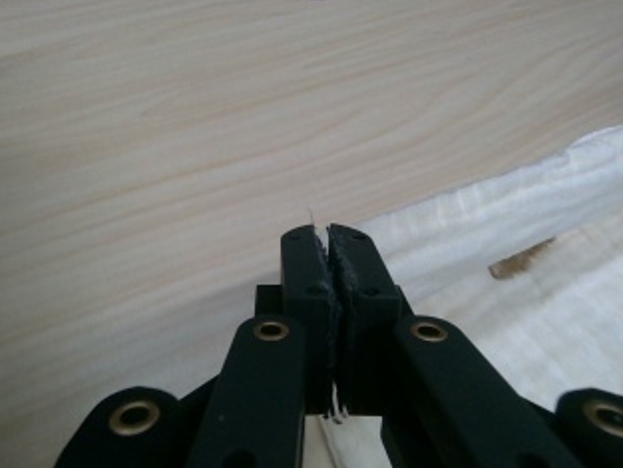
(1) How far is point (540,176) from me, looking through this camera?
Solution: 7 in.
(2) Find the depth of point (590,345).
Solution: 7 in.
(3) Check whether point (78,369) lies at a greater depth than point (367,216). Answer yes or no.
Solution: No.
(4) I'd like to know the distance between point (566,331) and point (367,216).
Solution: 4 in.
